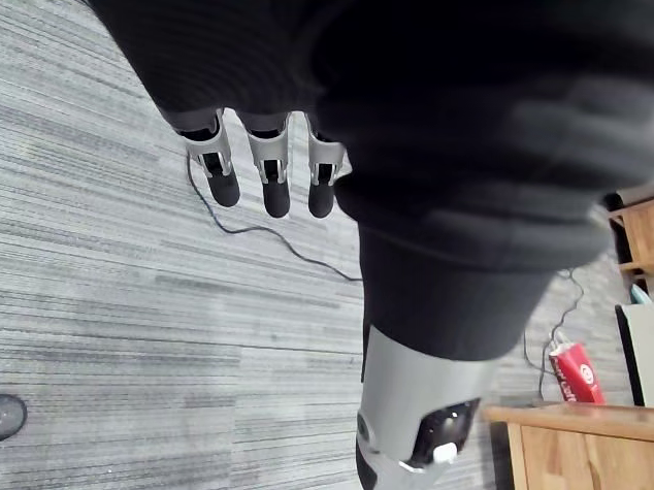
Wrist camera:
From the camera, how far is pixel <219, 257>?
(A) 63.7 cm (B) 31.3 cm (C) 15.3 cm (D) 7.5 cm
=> (A) 63.7 cm
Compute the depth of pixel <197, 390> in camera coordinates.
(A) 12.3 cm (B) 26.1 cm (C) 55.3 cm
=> (C) 55.3 cm
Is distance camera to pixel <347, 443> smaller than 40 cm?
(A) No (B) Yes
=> (A) No
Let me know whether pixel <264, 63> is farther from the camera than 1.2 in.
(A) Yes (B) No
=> (A) Yes
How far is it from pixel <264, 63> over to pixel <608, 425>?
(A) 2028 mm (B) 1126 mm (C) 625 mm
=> (B) 1126 mm
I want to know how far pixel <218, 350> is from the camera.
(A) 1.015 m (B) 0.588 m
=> (B) 0.588 m
